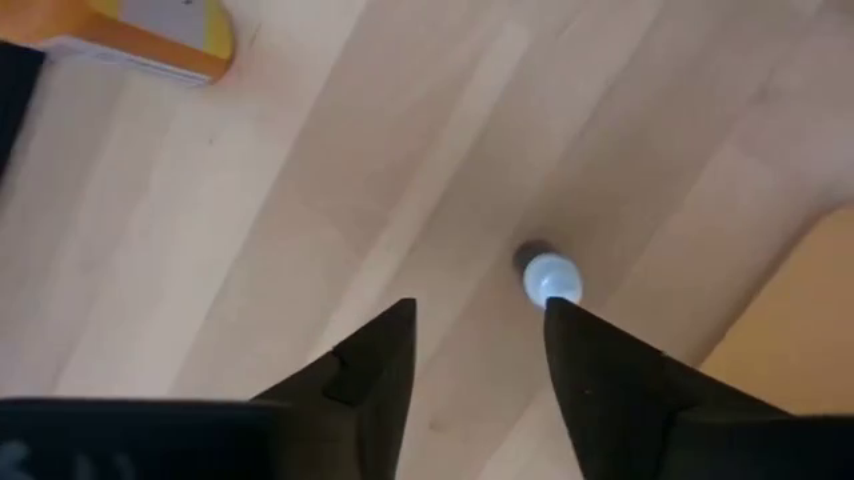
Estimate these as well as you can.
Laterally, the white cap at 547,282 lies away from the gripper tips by 2.8cm right.
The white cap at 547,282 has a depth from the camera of 14.1cm.
